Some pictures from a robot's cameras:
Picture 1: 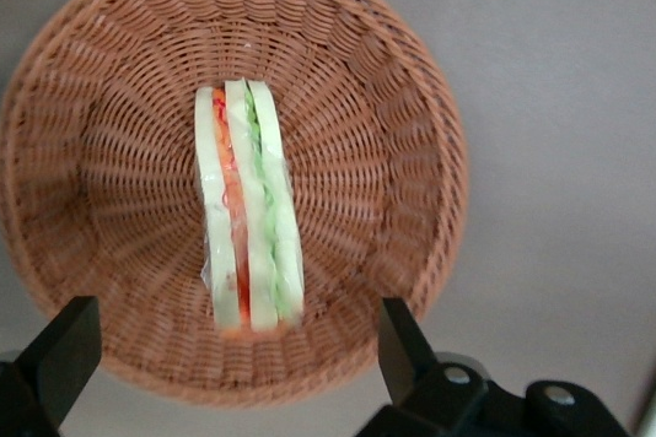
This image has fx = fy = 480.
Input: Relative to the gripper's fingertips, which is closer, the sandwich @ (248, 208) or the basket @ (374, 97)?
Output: the sandwich
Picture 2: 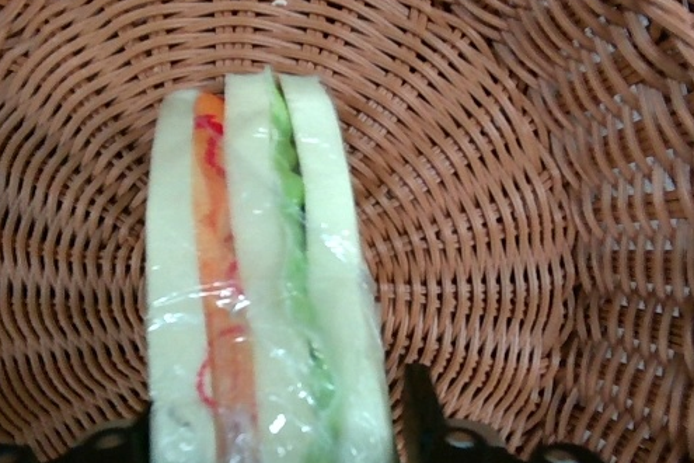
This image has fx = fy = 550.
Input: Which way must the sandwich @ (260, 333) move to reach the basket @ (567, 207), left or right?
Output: right
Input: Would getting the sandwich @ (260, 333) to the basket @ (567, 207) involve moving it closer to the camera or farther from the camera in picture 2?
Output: farther
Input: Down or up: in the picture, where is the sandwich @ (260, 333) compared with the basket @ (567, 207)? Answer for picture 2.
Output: down
